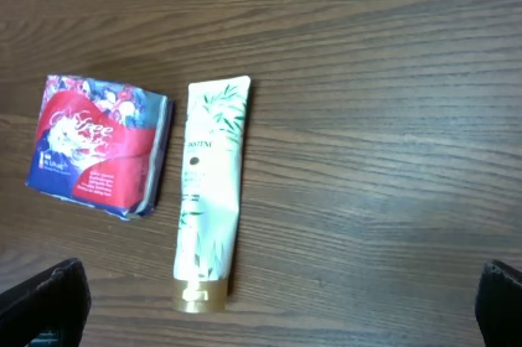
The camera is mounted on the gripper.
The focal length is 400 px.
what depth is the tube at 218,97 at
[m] 0.382 meters
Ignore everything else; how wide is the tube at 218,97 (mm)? 52 millimeters
